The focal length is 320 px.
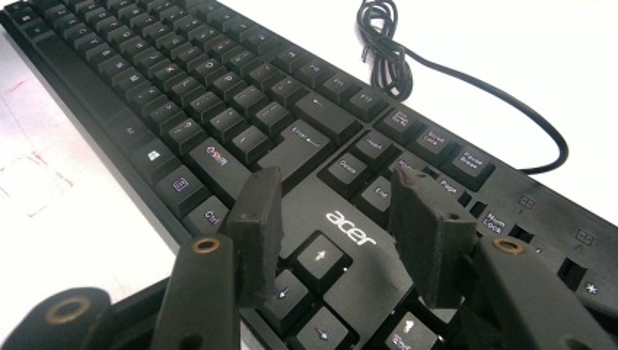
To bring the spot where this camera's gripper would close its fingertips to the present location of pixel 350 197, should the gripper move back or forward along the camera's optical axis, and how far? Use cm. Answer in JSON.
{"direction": "forward", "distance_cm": 2.6}

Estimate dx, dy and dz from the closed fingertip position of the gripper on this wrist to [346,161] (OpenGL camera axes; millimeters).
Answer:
(8, 13, -31)

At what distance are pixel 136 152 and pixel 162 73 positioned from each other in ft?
0.191

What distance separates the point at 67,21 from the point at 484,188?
11.41 inches

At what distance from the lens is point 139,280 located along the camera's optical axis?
0.135m

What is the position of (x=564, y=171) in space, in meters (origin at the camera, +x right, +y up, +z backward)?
(0.135, 0.002, -0.166)

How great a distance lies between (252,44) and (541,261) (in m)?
0.189

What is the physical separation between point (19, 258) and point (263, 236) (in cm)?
14.0

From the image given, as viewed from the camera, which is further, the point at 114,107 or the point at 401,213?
the point at 114,107

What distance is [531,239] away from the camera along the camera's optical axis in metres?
0.123

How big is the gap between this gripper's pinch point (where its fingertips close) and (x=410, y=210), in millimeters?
33

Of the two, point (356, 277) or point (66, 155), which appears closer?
point (356, 277)

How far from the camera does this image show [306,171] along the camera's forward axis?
0.145 metres

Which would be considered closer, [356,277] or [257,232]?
[257,232]

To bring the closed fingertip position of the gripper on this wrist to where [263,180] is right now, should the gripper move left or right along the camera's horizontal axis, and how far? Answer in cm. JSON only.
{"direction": "left", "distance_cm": 2.2}

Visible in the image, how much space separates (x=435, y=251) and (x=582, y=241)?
0.304ft

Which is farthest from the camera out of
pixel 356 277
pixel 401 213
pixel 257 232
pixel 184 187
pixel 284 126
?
pixel 284 126

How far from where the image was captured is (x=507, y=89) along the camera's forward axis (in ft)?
0.673

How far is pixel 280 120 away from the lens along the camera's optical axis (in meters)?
0.159

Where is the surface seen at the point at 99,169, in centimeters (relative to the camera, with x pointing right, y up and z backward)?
(-11.3, 0.2, -17.1)

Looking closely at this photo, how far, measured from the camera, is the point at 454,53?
230 mm

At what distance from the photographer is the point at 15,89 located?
212mm

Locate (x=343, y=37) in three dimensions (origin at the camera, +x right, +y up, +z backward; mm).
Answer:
(27, 106, -243)

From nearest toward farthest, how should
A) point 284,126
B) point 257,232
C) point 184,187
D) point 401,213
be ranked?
point 257,232 → point 401,213 → point 184,187 → point 284,126

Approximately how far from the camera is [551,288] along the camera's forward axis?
0.056m

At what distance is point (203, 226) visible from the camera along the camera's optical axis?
129 millimetres

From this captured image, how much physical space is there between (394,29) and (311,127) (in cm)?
12.7
